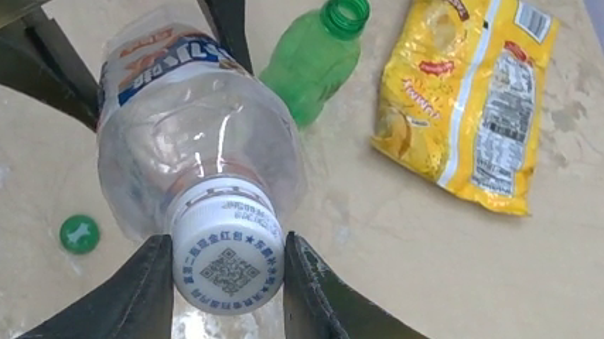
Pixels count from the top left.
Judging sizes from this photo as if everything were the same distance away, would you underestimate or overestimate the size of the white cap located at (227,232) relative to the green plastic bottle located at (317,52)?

overestimate

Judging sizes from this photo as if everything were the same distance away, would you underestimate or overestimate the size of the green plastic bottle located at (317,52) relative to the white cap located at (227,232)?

underestimate

